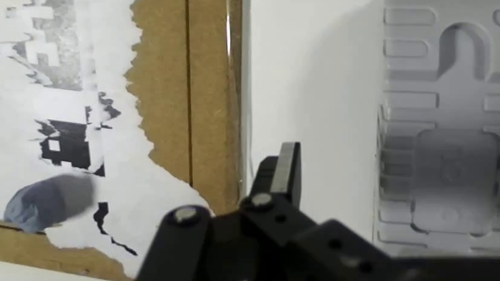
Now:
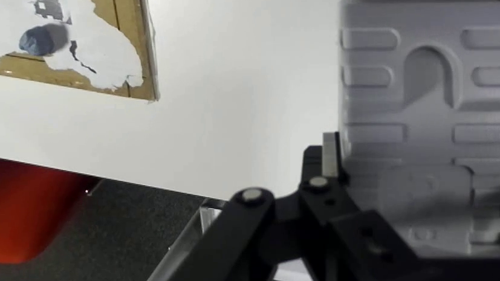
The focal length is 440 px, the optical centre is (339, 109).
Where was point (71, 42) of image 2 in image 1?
[99, 205]
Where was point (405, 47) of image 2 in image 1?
moved
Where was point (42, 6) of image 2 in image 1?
[55, 146]
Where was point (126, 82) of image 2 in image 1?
hidden
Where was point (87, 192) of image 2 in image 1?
out of view
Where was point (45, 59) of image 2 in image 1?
[46, 231]
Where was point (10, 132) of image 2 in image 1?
out of view
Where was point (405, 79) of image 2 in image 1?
moved
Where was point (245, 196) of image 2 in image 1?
on the gripper
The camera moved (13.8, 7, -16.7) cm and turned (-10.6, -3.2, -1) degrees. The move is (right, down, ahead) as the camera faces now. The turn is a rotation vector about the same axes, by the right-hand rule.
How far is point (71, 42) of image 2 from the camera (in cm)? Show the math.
In image 1: (99, 205)
Lens distortion: small
Corrected for the turn = (99, 205) rotated by (10.6, 3.2, 1) degrees = (134, 117)
Parallax in y = 117 - 42 = 75 px
Pixels from centre = 117 - 109 = 8 px
Depth = (focal length × move down - pixels from centre × move ahead) / parallax = (440 × 7 - 8 × (-16.7)) / 75 = (3080 - (-133.6)) / 75 = 3213.6 / 75 = 42.8 cm
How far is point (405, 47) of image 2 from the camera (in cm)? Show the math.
In image 1: it moved, so can't triangulate
Estimated depth ≈ 13.2 cm
